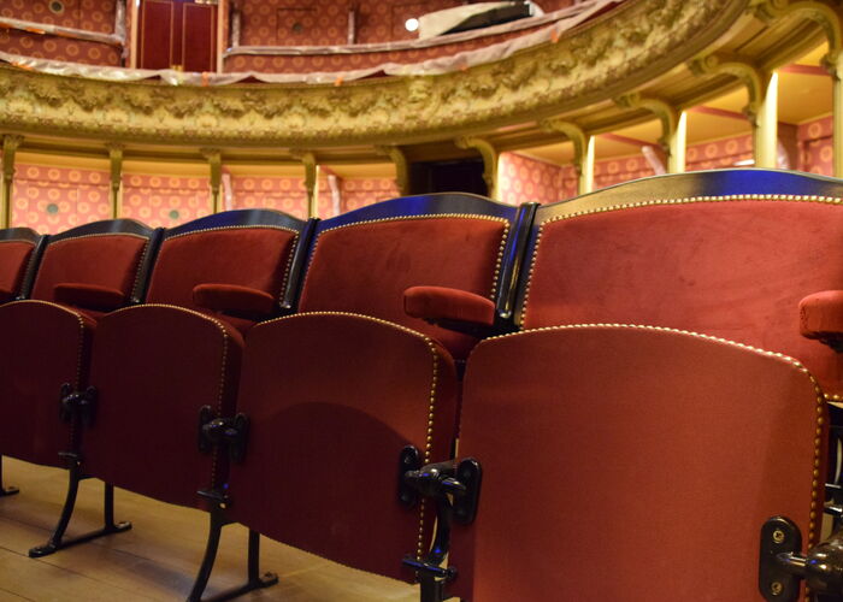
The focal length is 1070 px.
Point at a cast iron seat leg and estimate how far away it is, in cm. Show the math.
Position in the image: (69, 513)
Endpoints: (47, 555), (106, 483)
Span in the image = sqrt((106 - 47)**2 + (555 - 483)**2) = 93 px
Actual span ~ 20.9 cm
Depth = focal length * actual span / span in the image = 1070 * 20.9 / 93 = 240.5 cm
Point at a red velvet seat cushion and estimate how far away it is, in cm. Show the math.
Position in the image: (341, 434)
Endpoints: (331, 559), (348, 316)
Span in the image = sqrt((348 - 331)**2 + (559 - 316)**2) = 244 px
Actual span ~ 43.5 cm
Depth = focal length * actual span / span in the image = 1070 * 43.5 / 244 = 190.8 cm
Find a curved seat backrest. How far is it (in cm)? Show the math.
Position in the image: (410, 258)
Endpoints: (306, 277), (513, 238)
Span in the image = sqrt((513 - 306)**2 + (277 - 238)**2) = 211 px
Actual span ~ 45.6 cm
Depth = focal length * actual span / span in the image = 1070 * 45.6 / 211 = 231.2 cm
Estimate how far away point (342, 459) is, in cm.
189.2
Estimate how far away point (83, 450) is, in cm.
241.8
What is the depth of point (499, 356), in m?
1.73
